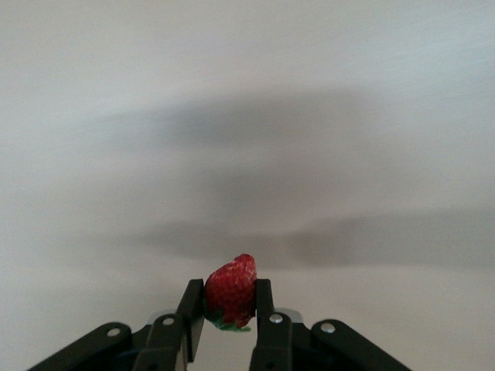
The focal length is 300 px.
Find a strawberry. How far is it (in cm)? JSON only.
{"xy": [229, 286], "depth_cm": 14.1}
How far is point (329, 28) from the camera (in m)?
0.17
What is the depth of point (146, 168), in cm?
23.0
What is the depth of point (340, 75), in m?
0.18
